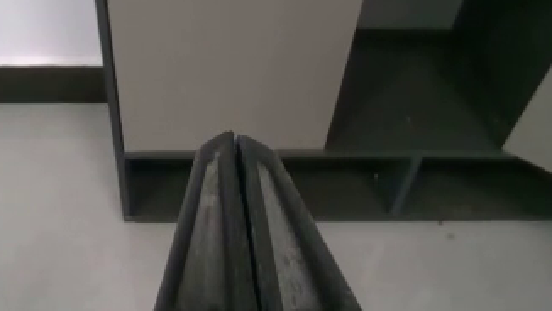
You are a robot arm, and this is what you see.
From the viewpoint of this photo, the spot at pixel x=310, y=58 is 0.649 metres away.
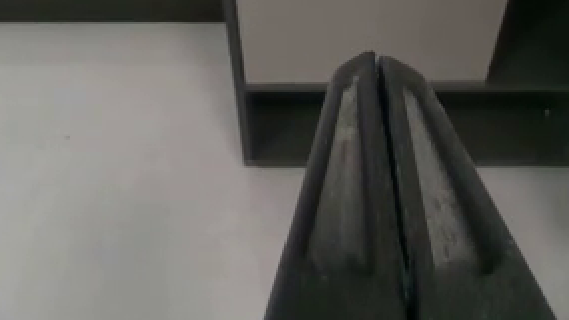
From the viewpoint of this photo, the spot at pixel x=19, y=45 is 0.989 metres away.
